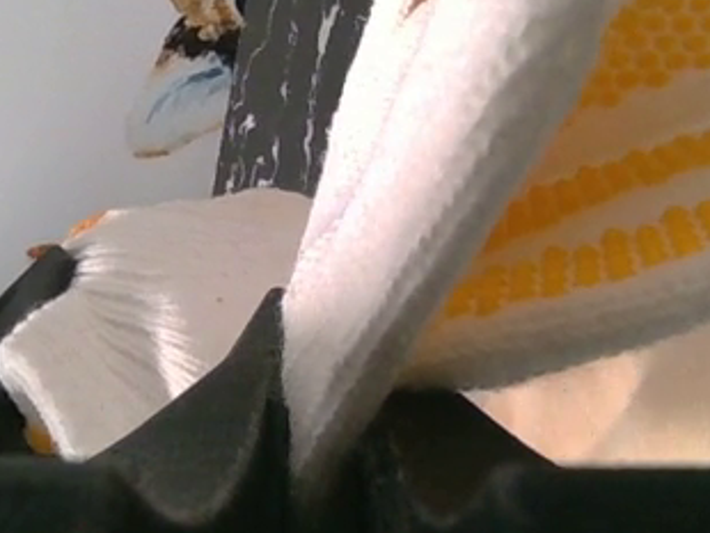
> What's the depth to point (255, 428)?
3.4 in
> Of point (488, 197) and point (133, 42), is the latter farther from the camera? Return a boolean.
true
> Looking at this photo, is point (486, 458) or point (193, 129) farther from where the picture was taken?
point (193, 129)
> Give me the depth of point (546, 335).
3.7 in
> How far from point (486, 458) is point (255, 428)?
0.9 in
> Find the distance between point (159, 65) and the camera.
23.9 in
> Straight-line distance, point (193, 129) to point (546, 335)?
22.5 in
